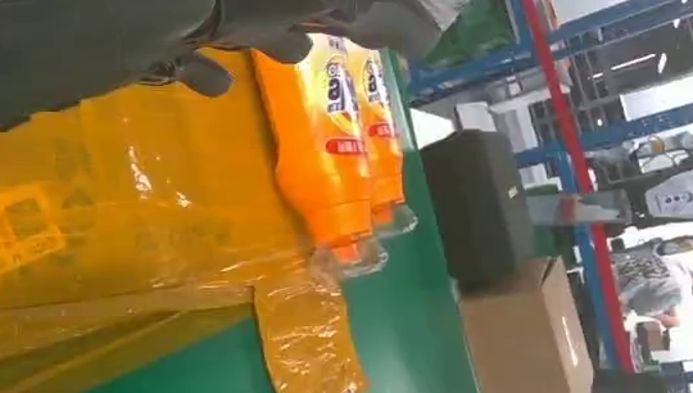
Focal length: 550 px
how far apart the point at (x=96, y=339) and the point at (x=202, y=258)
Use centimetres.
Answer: 8.9 cm
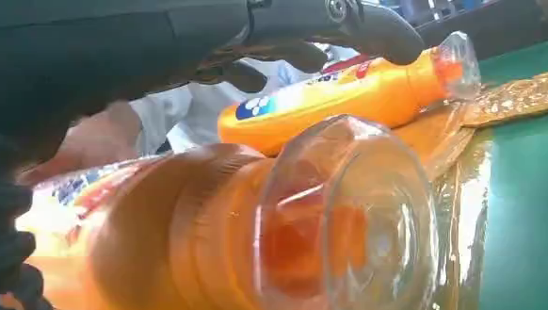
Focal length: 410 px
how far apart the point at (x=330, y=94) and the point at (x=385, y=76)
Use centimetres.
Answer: 6.1 cm
